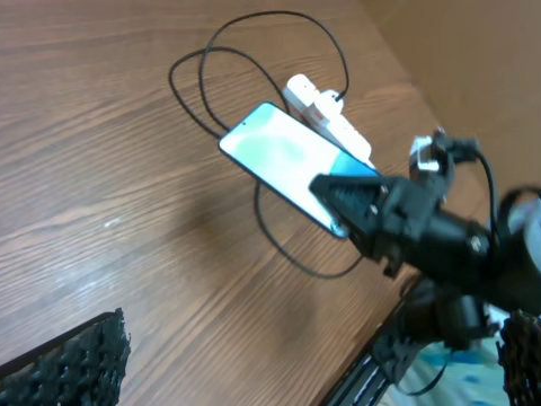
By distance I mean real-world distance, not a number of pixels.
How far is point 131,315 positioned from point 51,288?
0.082 m

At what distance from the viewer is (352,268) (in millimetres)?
600

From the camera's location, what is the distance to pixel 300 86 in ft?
2.185

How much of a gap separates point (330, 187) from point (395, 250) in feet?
0.266

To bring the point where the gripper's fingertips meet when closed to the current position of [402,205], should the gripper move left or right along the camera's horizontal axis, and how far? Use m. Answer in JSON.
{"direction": "right", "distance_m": 0.097}

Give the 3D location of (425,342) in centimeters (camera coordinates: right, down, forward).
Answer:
(23.2, 20.8, 52.6)

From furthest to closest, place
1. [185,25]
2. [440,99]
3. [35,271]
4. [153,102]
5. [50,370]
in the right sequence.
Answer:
[440,99]
[185,25]
[153,102]
[35,271]
[50,370]

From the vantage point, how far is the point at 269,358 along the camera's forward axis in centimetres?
47.3

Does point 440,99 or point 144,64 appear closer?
point 144,64

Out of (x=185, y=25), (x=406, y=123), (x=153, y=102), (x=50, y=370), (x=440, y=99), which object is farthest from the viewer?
(x=440, y=99)

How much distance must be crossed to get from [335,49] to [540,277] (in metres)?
0.740

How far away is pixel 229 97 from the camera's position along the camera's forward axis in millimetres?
606

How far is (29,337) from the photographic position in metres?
0.365

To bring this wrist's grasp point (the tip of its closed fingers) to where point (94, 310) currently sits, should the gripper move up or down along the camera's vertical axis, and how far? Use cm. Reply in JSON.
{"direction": "down", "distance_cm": 7.9}

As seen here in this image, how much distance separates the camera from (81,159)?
17.82 inches

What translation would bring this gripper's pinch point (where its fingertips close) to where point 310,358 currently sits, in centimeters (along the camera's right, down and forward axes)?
(4.8, 18.0, 40.6)

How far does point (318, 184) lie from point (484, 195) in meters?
0.809

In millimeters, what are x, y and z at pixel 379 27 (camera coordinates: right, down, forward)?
(296, -477, 969)

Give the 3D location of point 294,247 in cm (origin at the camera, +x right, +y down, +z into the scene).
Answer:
(3.8, 6.8, 55.8)

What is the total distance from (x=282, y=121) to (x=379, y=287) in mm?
380

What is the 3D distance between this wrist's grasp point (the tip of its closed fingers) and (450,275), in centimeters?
22.5

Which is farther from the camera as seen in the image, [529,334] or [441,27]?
[441,27]

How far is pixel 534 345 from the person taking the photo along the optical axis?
7.6 centimetres

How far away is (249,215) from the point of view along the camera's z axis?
54.0cm

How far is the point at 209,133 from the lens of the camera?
0.559m

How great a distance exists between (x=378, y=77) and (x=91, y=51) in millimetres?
628

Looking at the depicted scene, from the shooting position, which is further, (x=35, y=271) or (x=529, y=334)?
(x=35, y=271)
